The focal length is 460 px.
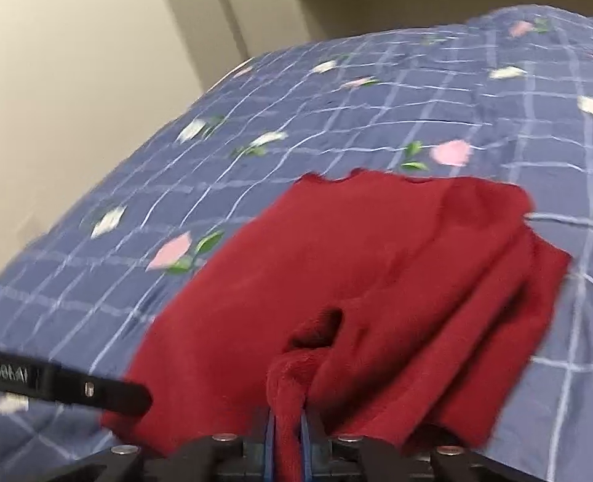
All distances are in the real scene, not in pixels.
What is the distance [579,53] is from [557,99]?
188 millimetres

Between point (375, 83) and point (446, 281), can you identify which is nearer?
point (446, 281)

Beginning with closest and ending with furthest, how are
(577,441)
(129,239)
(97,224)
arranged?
(577,441) → (129,239) → (97,224)

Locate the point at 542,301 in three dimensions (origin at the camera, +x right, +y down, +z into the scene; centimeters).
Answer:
(13.8, 3.0, 22.9)

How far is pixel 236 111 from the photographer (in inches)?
29.15

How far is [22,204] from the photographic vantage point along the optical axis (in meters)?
1.237

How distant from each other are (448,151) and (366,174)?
0.452ft

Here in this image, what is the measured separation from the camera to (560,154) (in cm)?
36.3

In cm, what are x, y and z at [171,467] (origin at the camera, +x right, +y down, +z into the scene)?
(-2.4, 4.3, 7.8)

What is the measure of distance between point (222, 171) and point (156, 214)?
0.317ft

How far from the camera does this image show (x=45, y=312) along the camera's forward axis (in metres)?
0.426

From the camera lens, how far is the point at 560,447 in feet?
0.577

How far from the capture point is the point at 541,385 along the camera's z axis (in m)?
0.206

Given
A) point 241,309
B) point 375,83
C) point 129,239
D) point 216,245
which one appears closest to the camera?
point 241,309

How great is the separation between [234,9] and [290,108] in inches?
44.44

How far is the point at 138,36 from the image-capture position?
1.561 metres

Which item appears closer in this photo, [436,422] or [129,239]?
[436,422]

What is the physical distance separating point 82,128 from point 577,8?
1.861m

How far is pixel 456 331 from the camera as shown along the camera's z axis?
0.206 meters

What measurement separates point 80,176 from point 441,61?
119.3cm

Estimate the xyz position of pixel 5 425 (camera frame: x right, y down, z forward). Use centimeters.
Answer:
(-24.2, 14.4, 30.2)

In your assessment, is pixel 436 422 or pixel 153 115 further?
pixel 153 115

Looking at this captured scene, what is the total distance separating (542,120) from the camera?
0.439 metres
